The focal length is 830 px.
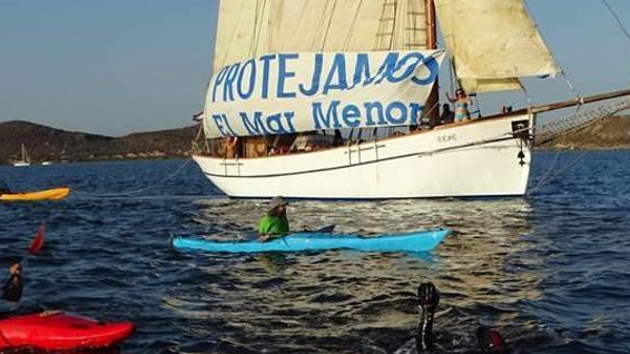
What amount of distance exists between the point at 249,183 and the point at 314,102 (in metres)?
7.40

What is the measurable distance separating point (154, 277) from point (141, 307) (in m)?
3.91

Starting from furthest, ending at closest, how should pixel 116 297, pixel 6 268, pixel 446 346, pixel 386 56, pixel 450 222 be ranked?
pixel 386 56
pixel 450 222
pixel 6 268
pixel 116 297
pixel 446 346

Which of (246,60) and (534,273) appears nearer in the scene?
(534,273)

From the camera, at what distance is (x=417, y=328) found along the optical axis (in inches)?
540

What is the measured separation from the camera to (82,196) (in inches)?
2345

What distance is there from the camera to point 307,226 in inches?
1216

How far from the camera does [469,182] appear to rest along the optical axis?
38536 millimetres

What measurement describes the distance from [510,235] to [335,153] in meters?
16.4

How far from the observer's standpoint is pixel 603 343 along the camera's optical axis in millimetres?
13613

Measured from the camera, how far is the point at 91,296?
19353mm

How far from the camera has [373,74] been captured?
1670 inches

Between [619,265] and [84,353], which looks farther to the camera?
[619,265]

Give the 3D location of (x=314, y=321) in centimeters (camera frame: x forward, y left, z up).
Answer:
(1576, 1, -272)

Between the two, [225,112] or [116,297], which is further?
[225,112]

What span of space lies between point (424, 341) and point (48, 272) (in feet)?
44.7

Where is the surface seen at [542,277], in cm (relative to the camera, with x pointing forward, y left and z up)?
(1959, -544, -241)

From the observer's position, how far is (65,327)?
14016 millimetres

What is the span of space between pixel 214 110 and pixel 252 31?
23.1ft

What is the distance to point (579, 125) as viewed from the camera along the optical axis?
38.0 m

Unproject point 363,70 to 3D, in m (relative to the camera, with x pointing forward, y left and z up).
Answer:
(42.83, -2.52, 5.54)

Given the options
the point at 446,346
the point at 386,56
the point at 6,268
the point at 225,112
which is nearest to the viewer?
the point at 446,346

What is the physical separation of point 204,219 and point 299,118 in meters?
9.90
